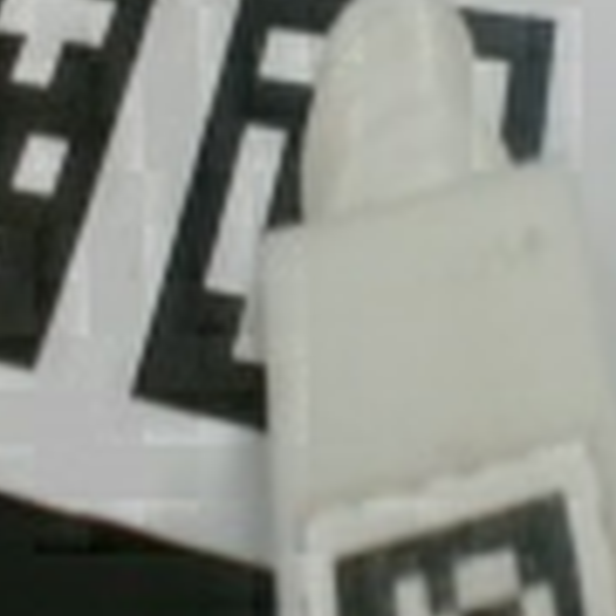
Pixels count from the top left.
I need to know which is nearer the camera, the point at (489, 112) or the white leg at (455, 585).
The white leg at (455, 585).
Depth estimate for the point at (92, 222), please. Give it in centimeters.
15.1 cm.
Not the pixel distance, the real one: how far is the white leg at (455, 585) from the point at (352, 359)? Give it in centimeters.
1.7 cm.
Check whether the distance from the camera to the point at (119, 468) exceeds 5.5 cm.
Yes.
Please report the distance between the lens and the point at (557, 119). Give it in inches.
5.8 in.
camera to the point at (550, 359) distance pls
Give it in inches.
3.6 in.
